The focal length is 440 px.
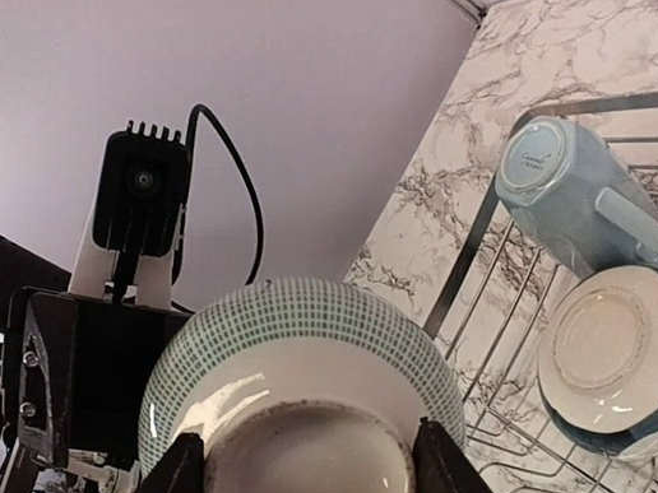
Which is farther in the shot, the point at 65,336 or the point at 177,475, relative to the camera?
the point at 65,336

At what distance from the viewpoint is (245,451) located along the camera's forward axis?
0.095 metres

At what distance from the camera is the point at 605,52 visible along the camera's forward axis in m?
0.371

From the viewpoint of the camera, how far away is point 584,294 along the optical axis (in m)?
0.218

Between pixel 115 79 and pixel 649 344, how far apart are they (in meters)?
0.702

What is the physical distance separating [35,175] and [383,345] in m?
0.677

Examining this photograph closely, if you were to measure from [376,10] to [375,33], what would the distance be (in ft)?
0.138

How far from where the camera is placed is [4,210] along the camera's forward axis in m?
0.576

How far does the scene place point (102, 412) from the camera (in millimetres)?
161

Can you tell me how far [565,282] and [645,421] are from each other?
0.180 metres

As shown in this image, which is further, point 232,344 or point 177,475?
point 232,344

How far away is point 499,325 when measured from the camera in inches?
14.74

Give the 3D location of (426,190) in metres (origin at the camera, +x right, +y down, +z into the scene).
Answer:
(0.133, -0.076, 0.588)

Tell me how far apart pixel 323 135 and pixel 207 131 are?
7.33 inches

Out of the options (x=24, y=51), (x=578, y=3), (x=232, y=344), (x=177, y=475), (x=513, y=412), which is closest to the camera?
(x=177, y=475)

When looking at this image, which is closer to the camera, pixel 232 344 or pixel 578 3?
pixel 232 344

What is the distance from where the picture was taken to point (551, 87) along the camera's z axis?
434 millimetres

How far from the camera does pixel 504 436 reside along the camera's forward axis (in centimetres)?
31.2

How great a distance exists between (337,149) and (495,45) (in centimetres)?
30.5

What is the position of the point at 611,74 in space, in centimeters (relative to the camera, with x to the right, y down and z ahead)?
(28.7, -16.8, 35.7)

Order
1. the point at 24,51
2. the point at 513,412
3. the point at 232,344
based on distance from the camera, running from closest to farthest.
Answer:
the point at 232,344 → the point at 513,412 → the point at 24,51

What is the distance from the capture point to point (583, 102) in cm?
38.2

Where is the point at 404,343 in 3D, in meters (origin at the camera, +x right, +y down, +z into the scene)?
(0.022, 0.028, 0.126)
